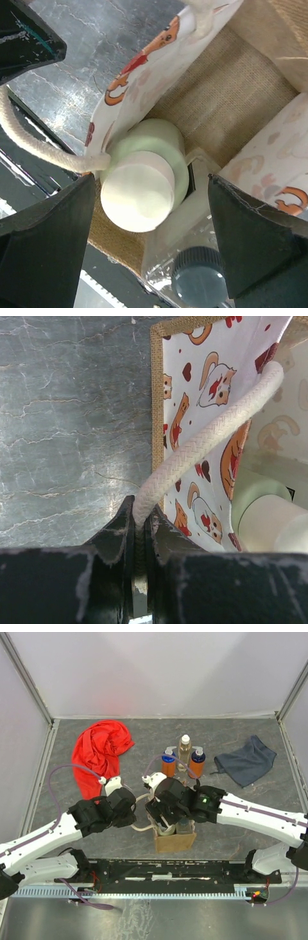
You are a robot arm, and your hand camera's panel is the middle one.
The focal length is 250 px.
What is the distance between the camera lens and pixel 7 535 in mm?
245

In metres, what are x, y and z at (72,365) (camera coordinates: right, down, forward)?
(-0.075, -0.095, 0.224)

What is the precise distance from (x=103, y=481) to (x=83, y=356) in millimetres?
126

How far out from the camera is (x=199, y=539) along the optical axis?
0.203 m

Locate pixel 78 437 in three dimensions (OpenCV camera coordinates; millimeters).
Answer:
(-76, -32, 246)

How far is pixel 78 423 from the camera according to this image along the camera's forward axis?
0.241 m

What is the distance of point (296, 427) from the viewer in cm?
25.4

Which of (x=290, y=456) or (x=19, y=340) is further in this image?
(x=290, y=456)

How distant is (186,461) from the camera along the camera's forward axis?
0.322ft

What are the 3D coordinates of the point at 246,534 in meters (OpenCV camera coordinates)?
(0.067, 0.047, 0.184)

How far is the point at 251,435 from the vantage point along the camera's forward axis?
307 mm

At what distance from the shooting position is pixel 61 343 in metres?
0.216

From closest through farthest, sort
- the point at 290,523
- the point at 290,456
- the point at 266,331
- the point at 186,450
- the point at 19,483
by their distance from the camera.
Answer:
1. the point at 186,450
2. the point at 266,331
3. the point at 290,523
4. the point at 19,483
5. the point at 290,456

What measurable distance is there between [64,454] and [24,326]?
115mm

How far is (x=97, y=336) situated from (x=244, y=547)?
219 millimetres

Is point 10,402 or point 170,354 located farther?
point 170,354

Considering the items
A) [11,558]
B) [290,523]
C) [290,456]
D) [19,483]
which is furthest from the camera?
[290,456]

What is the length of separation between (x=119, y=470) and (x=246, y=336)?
17.4 centimetres

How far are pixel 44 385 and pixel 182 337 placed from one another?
131 mm

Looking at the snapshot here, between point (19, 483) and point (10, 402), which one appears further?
point (19, 483)

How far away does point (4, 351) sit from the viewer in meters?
0.201

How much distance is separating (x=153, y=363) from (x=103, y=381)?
0.055 metres

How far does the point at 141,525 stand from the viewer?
101 mm
